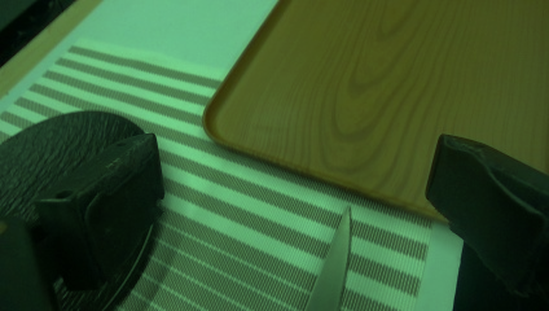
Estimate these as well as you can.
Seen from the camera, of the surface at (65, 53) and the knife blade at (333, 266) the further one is the surface at (65, 53).
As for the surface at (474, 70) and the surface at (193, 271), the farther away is the surface at (474, 70).
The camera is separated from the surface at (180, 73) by 0.306 m.
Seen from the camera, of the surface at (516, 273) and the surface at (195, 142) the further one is the surface at (195, 142).
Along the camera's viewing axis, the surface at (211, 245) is 0.209 m out.
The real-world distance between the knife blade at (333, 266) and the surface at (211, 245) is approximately 0.089 m.
